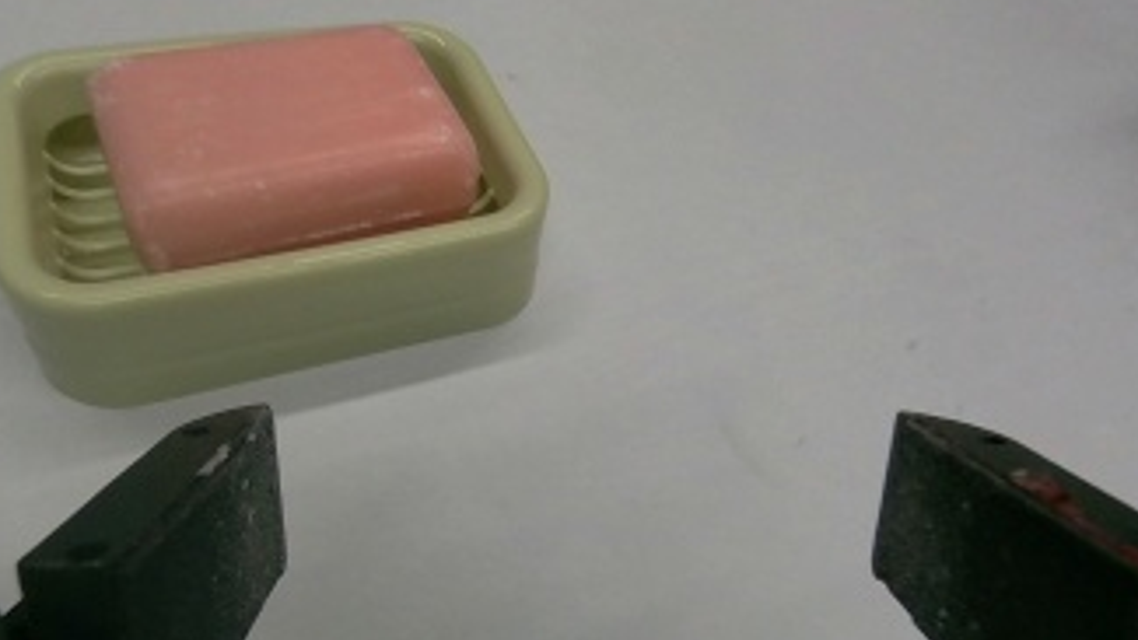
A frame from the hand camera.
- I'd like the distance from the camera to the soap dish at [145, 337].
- Approximately 15.7 centimeters
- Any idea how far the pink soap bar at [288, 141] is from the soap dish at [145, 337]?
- Approximately 5.1 centimeters
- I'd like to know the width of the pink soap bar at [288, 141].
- Approximately 7.3 centimeters
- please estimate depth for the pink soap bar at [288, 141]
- Approximately 16.1 centimeters
